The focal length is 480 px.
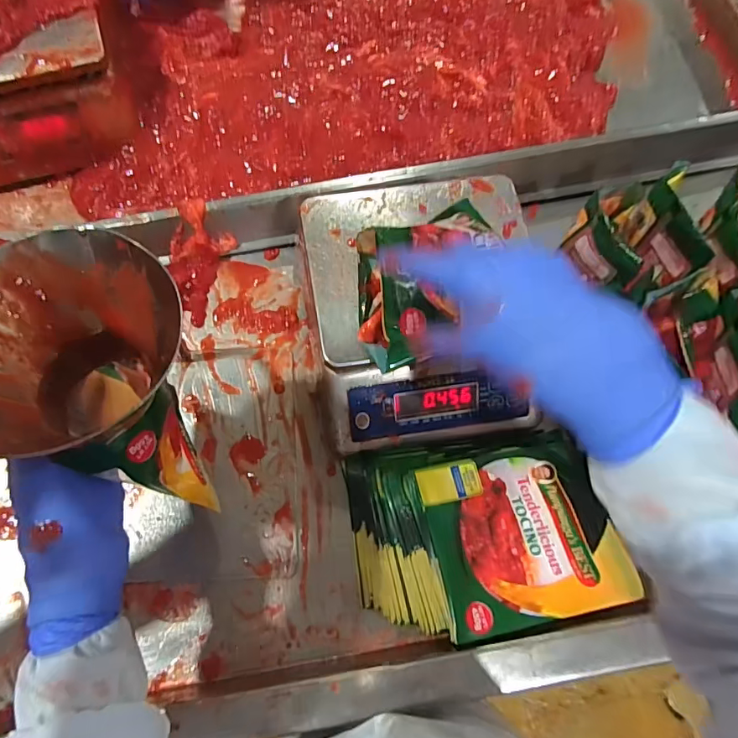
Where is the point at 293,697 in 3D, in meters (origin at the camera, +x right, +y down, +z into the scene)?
(-0.068, 0.285, 0.410)

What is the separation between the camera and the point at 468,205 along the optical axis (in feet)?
1.667

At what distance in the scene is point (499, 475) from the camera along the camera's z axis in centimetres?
50.4

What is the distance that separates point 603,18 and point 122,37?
2.325 ft

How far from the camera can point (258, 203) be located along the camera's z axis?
55.4cm

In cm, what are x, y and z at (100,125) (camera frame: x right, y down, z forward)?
(-34.1, -30.7, 56.5)

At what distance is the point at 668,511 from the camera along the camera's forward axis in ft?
0.864

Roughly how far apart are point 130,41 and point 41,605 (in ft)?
2.368

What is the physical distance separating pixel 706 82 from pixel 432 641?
85.0cm

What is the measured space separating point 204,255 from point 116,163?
181 mm

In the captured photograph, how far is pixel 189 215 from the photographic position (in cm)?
53.7

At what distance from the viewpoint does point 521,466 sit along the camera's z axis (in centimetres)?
51.2

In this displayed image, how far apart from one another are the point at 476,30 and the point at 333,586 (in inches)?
28.93

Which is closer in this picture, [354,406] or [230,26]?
[354,406]

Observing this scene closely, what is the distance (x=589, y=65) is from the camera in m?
0.743

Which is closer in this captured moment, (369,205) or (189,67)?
(369,205)

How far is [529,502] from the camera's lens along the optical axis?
1.632 ft

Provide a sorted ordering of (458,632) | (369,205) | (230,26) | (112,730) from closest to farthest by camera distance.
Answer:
1. (112,730)
2. (458,632)
3. (369,205)
4. (230,26)

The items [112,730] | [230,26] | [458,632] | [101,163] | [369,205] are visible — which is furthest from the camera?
[230,26]

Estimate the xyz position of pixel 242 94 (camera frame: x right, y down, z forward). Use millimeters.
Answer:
(-175, -372, 634)

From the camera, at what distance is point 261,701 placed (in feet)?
1.327

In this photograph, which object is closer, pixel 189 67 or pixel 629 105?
pixel 189 67

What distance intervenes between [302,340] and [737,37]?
76.5 centimetres
